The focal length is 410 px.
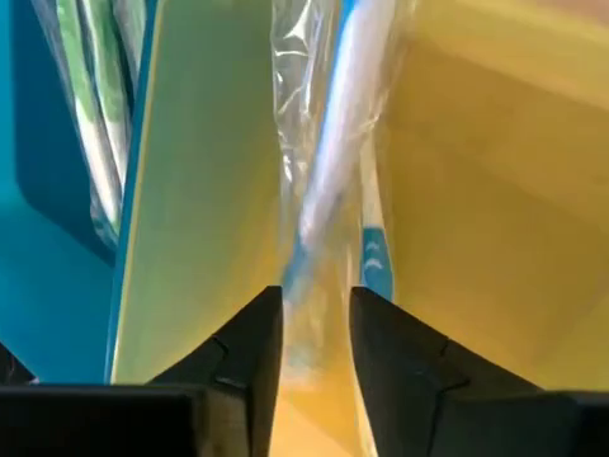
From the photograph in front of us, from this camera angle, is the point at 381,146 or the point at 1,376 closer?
the point at 381,146

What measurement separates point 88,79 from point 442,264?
17.1cm

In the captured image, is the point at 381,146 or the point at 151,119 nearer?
the point at 151,119

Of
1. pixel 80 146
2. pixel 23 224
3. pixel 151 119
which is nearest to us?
pixel 151 119

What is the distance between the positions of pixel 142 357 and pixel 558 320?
144mm

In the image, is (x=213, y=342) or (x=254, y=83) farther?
(x=254, y=83)

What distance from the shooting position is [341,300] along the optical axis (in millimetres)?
156

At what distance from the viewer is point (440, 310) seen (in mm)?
148

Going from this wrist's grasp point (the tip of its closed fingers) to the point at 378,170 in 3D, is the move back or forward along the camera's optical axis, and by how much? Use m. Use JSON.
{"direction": "forward", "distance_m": 0.031}

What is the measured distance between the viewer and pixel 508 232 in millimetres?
130

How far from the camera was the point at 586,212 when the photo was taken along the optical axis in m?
0.120

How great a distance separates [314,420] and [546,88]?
0.161m

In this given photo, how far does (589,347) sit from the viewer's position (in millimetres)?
129

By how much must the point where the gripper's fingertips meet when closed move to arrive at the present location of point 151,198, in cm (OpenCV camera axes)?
(-4.6, -2.9, 0.4)

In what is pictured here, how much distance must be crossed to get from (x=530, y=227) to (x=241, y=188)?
0.305ft

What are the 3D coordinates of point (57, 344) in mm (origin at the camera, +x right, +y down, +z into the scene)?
(-118, 55, 186)

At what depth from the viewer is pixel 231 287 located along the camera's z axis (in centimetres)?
18.0

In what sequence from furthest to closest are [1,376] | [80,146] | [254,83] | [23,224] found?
[1,376]
[23,224]
[80,146]
[254,83]

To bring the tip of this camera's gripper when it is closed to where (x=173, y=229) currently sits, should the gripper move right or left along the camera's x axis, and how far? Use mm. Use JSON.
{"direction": "left", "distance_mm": 44}

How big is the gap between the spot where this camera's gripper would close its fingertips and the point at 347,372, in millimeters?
78

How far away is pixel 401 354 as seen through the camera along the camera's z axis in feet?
0.242

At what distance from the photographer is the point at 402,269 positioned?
0.493ft

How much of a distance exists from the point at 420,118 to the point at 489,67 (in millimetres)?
23

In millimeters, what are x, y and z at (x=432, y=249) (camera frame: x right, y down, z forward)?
(43, 7, 143)

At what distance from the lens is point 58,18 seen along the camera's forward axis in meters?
0.177

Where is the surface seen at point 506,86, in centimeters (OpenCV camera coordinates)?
(5.7, -4.0, 11.9)

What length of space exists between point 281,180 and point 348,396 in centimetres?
9.8
